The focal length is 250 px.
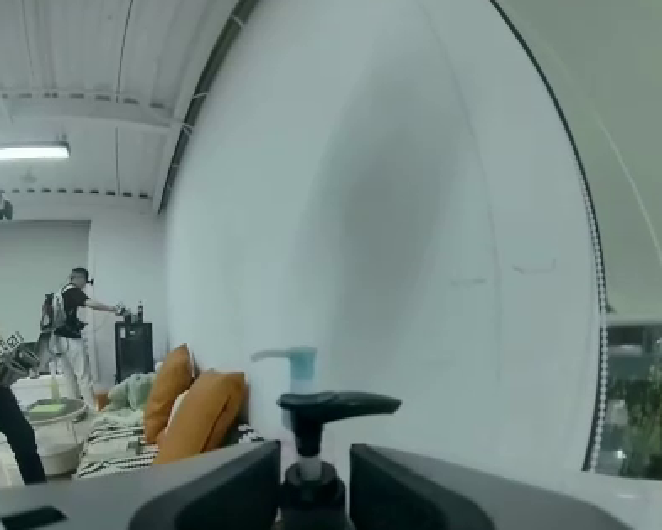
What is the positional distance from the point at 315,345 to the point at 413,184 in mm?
306

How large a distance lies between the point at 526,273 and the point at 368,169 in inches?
10.47

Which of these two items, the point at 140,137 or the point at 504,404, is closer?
the point at 504,404

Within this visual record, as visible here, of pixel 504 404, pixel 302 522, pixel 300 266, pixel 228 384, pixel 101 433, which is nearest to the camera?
pixel 302 522

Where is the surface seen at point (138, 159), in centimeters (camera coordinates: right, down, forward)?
(-216.1, -132.0, 247.4)

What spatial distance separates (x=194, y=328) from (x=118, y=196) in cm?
323.8

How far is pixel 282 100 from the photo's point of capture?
0.658 m

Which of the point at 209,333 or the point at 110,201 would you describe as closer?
the point at 209,333

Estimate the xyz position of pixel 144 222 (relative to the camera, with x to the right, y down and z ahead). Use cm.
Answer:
(-266.9, -71.2, 319.9)

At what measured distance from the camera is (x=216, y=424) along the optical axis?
56.4cm

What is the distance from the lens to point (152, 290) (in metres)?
3.035

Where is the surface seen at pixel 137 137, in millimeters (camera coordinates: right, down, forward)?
(-1931, -1406, 2157)

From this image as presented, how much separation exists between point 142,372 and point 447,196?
3.024m

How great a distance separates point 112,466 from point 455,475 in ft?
4.433

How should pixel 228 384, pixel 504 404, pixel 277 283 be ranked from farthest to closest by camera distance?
1. pixel 228 384
2. pixel 277 283
3. pixel 504 404

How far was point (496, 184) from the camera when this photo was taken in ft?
0.810

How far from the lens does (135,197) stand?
320.3 centimetres

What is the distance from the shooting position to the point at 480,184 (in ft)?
0.852

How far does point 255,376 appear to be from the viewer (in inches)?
24.69

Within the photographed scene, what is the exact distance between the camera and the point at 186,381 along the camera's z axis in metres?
1.097

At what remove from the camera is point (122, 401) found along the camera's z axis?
4.070 ft

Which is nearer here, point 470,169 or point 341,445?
point 470,169

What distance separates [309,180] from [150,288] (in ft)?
11.564
